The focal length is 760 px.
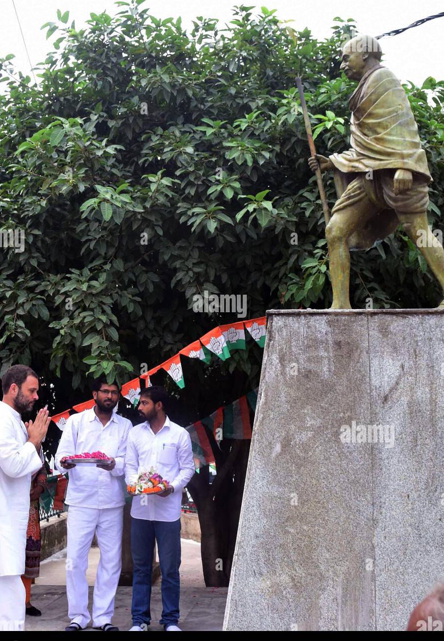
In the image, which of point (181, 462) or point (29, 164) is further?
point (29, 164)

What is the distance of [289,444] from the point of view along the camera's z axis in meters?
5.58

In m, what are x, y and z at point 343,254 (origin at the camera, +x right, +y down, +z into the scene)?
(0.99, -0.54, 6.26)

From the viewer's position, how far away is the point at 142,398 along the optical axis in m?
6.89

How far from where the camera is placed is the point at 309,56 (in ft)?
30.3

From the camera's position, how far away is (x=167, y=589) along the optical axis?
21.2 ft

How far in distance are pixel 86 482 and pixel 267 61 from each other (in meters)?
5.57

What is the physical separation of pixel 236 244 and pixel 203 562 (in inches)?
168

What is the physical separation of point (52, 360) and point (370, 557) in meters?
4.07

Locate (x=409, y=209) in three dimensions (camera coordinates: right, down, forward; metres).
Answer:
(1.49, -0.88, 6.07)

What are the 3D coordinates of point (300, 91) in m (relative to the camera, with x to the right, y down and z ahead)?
(0.68, -1.99, 6.65)

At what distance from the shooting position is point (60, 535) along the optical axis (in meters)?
13.7

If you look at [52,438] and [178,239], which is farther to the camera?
[52,438]

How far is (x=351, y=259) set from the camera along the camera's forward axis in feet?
26.7

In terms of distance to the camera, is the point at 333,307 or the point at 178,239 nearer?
the point at 333,307

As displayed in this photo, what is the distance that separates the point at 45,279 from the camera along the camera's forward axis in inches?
328

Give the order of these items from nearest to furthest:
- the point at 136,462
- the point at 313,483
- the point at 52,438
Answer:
the point at 313,483 → the point at 136,462 → the point at 52,438

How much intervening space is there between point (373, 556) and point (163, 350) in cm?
375

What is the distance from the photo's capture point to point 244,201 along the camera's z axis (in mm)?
8655

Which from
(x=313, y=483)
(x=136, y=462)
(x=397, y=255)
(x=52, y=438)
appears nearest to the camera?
(x=313, y=483)

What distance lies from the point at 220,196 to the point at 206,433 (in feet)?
8.81

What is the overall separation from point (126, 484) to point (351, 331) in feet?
8.27

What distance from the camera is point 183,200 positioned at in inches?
321
